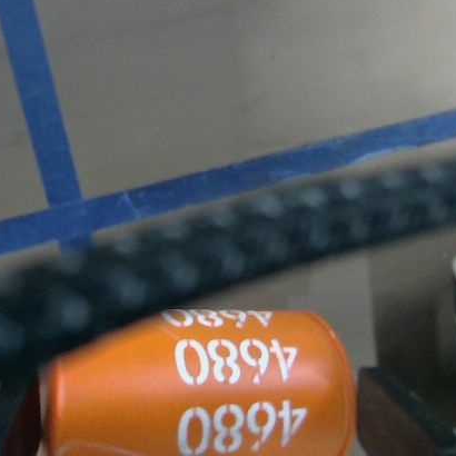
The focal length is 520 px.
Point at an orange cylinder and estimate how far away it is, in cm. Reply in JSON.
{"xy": [188, 383], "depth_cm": 12.3}
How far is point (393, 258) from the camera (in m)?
0.180
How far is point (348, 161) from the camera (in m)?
0.171
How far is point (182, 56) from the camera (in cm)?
15.0
